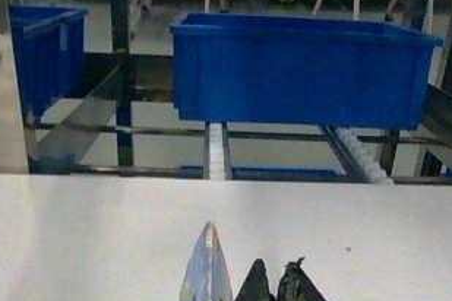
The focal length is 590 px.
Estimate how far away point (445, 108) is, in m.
1.12
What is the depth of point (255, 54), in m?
1.02
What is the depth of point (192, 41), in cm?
101.5
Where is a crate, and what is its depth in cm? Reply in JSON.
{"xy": [245, 67], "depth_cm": 103.3}
